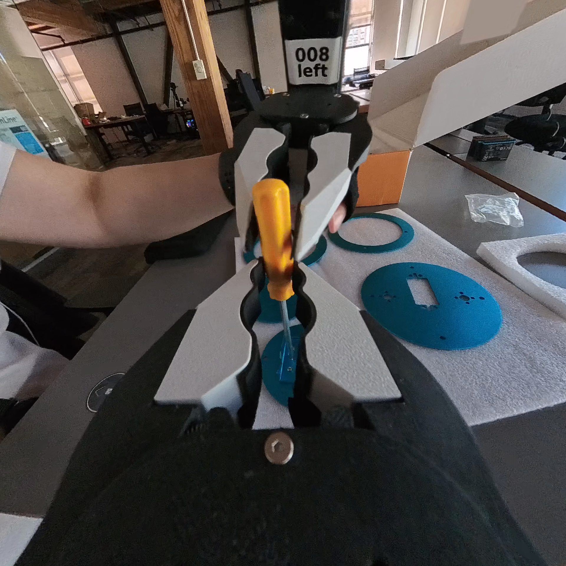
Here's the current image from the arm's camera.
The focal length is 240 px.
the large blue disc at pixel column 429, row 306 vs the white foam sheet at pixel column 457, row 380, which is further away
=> large blue disc
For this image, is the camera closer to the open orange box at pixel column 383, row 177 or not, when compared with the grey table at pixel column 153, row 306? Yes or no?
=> No.
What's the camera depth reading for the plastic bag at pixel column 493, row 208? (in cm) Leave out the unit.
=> 33.6
